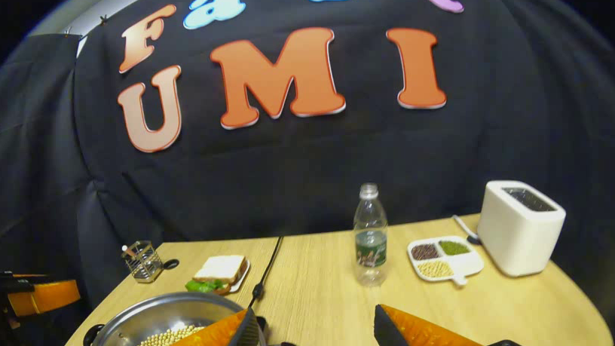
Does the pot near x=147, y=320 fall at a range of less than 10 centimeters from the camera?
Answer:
nope
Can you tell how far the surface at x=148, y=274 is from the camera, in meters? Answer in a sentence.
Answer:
In this image, the depth of the surface at x=148, y=274 is roughly 0.506 meters.
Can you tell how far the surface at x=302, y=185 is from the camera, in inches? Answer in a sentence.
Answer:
The z-distance from the camera to the surface at x=302, y=185 is 29.0 inches.
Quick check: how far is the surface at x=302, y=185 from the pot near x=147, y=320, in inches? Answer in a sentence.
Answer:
The actual distance between the surface at x=302, y=185 and the pot near x=147, y=320 is close to 23.1 inches.
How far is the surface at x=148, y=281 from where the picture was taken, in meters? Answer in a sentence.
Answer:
The surface at x=148, y=281 lies at roughly 0.493 meters from the camera.
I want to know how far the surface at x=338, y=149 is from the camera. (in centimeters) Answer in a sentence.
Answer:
The surface at x=338, y=149 has a depth from the camera of 70.7 centimeters.
